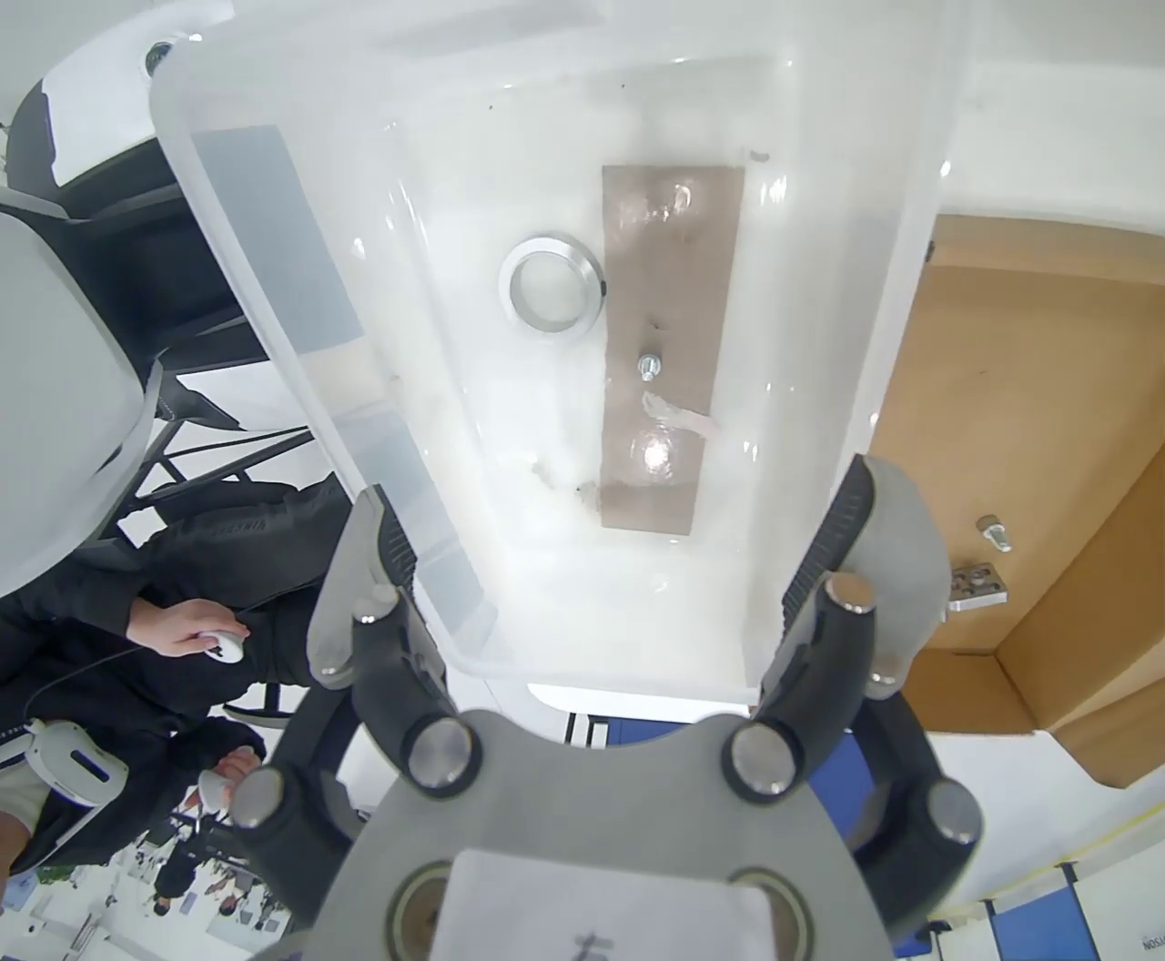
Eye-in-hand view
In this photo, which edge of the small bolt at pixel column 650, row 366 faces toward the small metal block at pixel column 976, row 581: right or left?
right
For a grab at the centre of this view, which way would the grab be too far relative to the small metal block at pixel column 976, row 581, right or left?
left
